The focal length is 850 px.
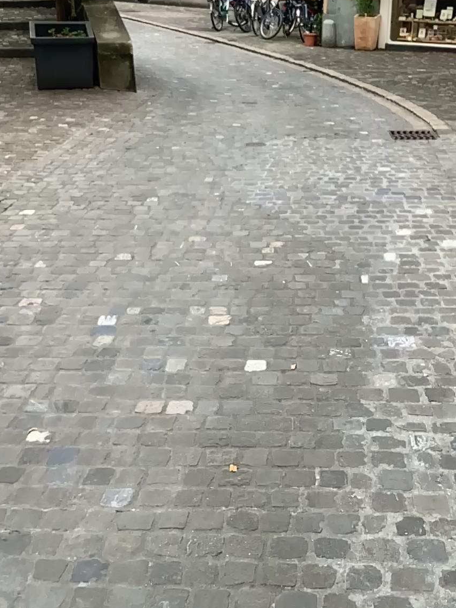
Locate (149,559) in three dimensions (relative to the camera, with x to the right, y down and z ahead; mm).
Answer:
(-200, 656, 2298)

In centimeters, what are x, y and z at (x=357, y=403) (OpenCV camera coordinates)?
(45, 34, 299)

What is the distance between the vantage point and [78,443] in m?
2.83

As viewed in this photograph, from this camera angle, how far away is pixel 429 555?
2.25 m

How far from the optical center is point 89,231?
15.8ft

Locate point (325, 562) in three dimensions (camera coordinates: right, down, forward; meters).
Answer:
(0.25, 0.66, 2.25)

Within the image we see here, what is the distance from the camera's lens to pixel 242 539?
235cm

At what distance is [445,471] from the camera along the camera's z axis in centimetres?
259

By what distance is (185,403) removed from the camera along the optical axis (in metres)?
3.04

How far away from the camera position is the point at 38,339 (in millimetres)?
3567

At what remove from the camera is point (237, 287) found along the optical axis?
400 centimetres

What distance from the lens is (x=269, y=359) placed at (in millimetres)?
3322
